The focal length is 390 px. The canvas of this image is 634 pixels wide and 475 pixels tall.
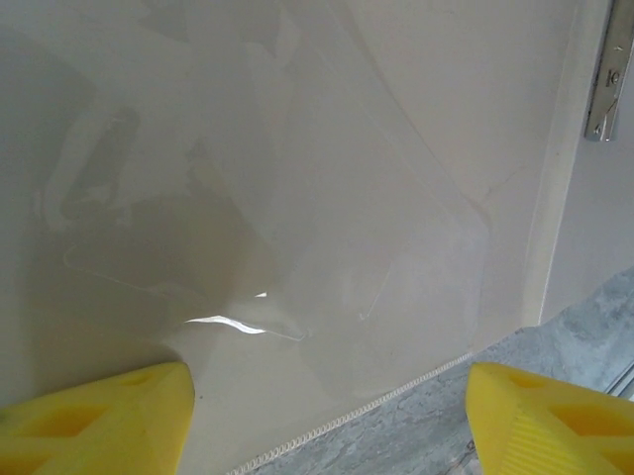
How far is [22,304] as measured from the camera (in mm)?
69

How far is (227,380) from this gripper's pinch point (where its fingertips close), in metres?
0.028

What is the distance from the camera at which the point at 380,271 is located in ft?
0.427

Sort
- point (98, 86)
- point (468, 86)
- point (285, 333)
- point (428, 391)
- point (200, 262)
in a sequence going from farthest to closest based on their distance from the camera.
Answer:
1. point (428, 391)
2. point (468, 86)
3. point (285, 333)
4. point (200, 262)
5. point (98, 86)

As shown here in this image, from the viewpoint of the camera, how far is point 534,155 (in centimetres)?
18.0

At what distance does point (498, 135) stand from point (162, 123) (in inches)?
5.18

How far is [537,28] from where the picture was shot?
15.5 centimetres

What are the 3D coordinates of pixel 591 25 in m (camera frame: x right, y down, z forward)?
(0.129, -0.102, 0.183)

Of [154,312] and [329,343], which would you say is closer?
[154,312]

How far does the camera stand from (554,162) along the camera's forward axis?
194 millimetres

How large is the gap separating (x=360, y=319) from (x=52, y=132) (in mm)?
97

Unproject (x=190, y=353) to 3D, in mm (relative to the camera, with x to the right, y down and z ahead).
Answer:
(-32, 28, 93)

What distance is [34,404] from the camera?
69 millimetres

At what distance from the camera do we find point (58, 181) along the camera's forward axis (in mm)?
69

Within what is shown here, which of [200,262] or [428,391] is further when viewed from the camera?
[428,391]

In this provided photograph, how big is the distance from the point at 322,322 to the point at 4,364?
76 mm

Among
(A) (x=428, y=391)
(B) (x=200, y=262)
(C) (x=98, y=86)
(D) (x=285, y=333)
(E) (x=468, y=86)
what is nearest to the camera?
(C) (x=98, y=86)

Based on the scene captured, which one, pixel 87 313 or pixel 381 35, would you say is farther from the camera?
pixel 381 35

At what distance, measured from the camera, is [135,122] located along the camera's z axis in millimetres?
74

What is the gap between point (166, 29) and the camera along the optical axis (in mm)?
74

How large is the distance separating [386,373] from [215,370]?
0.238 feet

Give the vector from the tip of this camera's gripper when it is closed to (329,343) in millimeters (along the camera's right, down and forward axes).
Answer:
(1, -2, 30)

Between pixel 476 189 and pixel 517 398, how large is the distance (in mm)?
102

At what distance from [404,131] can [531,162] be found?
9.2cm

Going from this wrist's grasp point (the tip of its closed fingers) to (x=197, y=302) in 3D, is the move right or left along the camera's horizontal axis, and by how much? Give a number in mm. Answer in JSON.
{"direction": "left", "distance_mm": 30}

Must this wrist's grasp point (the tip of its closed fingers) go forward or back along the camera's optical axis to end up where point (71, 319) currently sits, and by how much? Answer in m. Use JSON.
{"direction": "back", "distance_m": 0.018}

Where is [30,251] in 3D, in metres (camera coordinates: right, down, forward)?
(-0.052, 0.002, 0.068)
